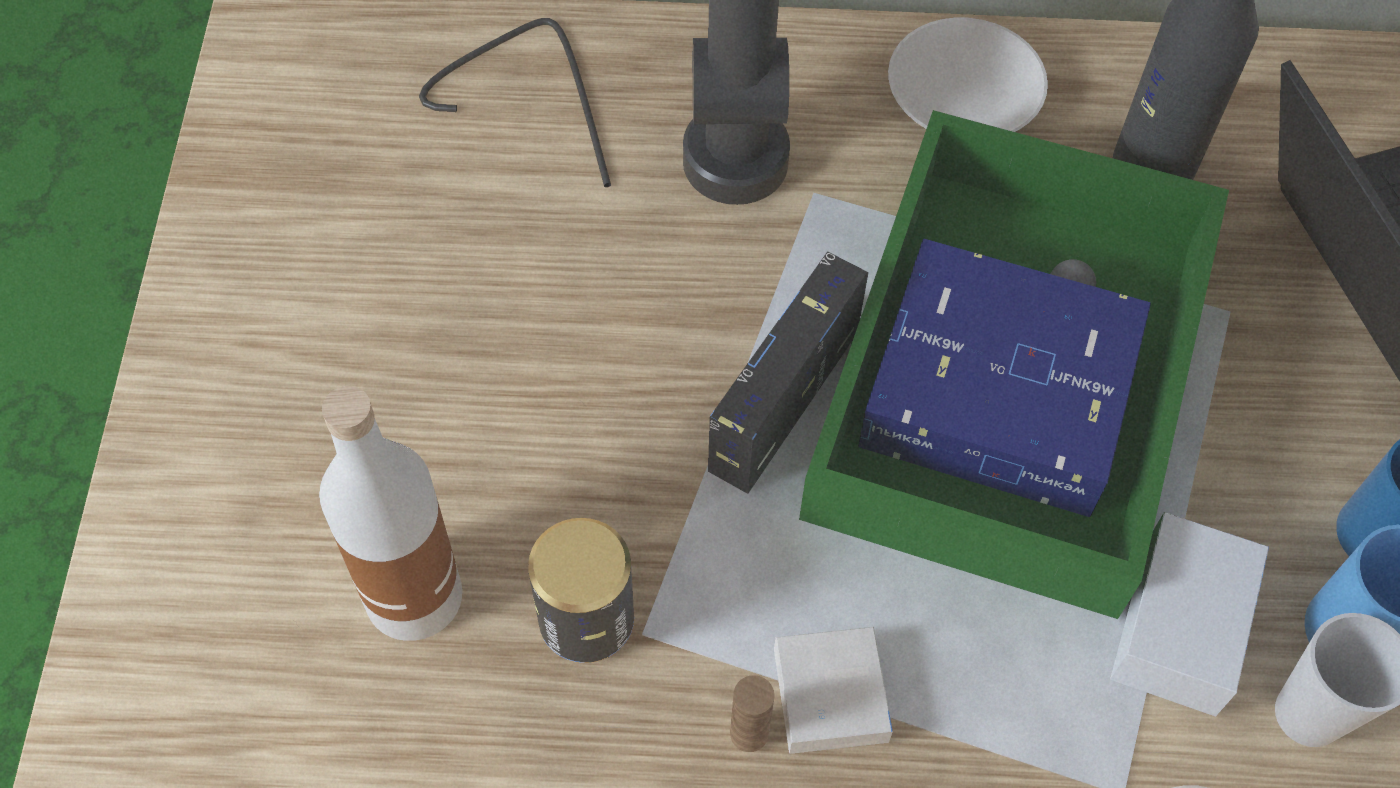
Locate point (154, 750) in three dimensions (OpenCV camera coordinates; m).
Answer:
(-0.405, 0.265, 1.214)

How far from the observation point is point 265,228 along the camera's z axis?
4.755ft

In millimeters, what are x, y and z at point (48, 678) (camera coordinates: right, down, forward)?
(-494, 216, 1241)

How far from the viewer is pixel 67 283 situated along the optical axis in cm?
231.7

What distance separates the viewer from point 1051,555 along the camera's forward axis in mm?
1222

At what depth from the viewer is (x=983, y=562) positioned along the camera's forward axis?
126.8 centimetres

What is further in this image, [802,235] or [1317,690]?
[802,235]

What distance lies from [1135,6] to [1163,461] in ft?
1.965

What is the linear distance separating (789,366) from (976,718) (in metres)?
0.303

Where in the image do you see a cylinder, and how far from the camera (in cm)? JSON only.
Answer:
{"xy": [751, 713], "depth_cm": 114.5}

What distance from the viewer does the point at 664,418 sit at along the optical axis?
4.459 ft

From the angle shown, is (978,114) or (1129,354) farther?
(978,114)

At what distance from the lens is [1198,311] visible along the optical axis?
1.327 metres

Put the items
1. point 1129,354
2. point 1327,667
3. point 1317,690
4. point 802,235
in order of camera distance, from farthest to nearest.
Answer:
point 802,235, point 1129,354, point 1327,667, point 1317,690

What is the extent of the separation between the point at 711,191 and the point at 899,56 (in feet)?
0.764

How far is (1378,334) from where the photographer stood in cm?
138.5

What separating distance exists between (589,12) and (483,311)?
1.155 feet

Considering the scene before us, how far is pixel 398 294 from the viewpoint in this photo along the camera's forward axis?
55.77 inches
